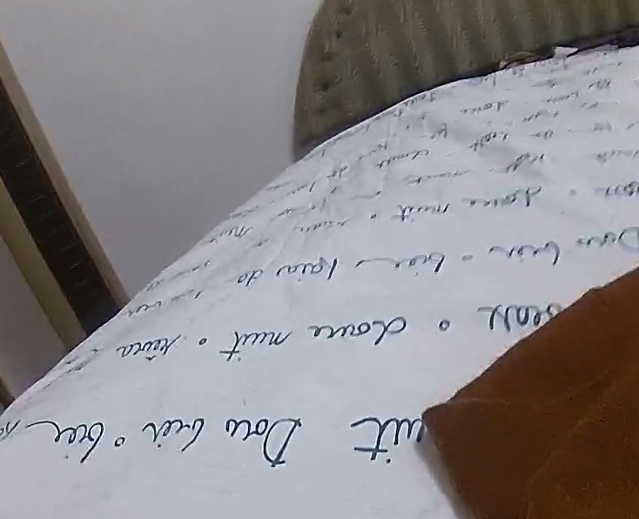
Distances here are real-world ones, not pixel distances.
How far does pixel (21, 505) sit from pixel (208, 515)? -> 0.099 m
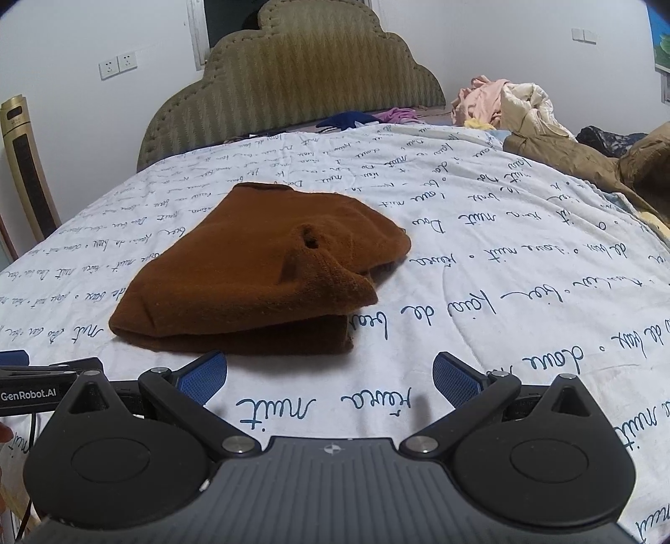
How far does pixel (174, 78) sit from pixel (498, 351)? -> 1.500 m
